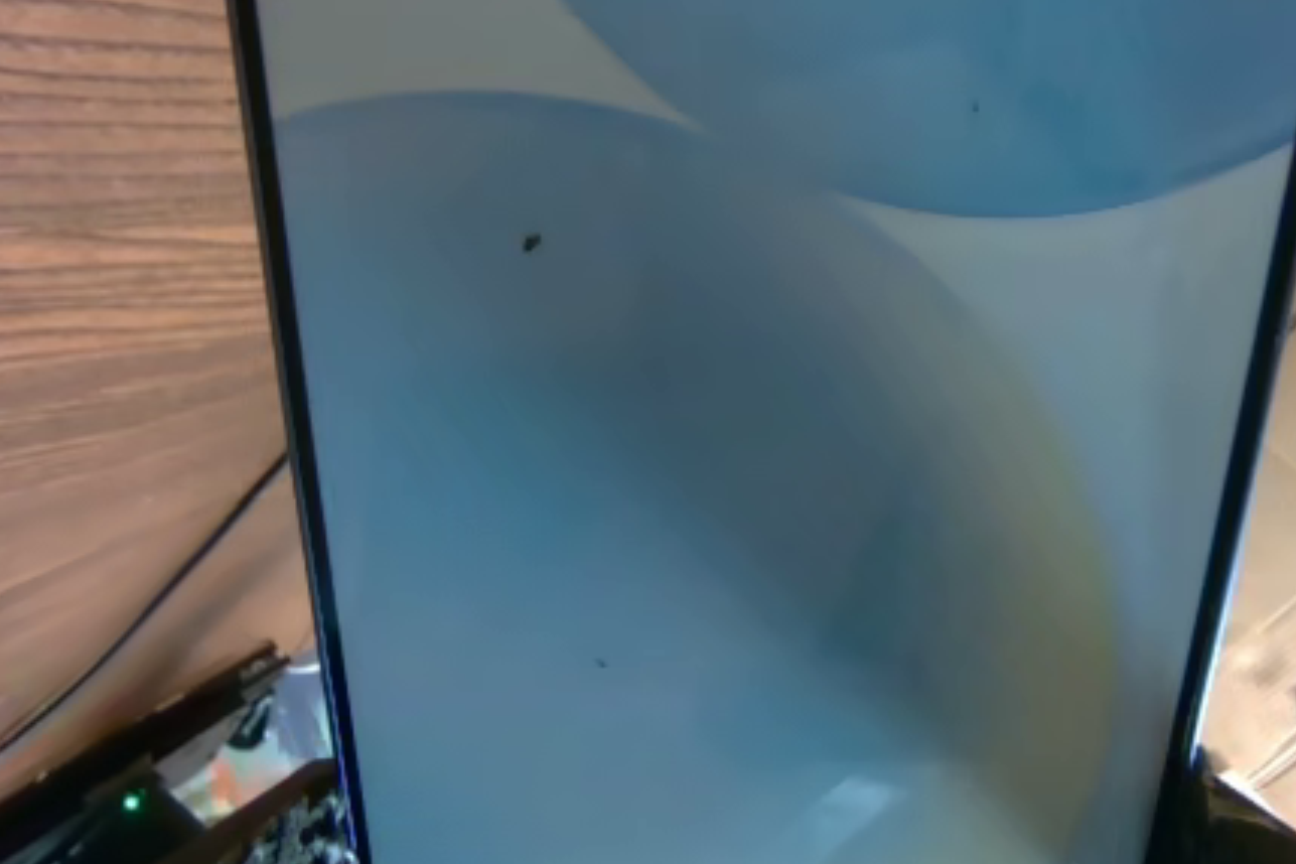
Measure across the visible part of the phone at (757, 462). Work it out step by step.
Real size ≈ 7.5 cm
Endpoints: (297, 462), (1255, 462)
Apparent size = 1255 − 297 = 958 px
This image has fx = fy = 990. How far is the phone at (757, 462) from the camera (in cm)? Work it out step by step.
Distance from the camera = focal length × real size / apparent size = 990 × 7.5 / 958 = 7.8 cm
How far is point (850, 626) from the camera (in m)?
0.08
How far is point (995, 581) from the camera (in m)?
0.08
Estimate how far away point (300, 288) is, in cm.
7.2
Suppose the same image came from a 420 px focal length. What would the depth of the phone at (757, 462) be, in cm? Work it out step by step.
Distance from the camera = focal length × real size / apparent size = 420 × 7.5 / 958 = 3.3 cm
